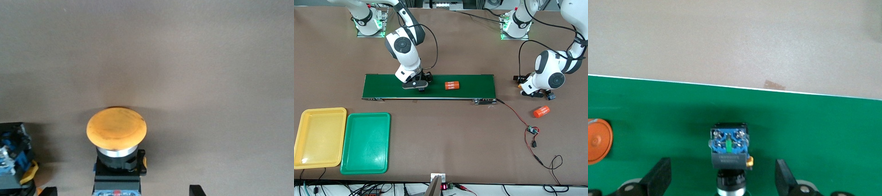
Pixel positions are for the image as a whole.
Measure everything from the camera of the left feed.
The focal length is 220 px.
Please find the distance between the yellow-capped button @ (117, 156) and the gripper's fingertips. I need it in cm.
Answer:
3.6 cm
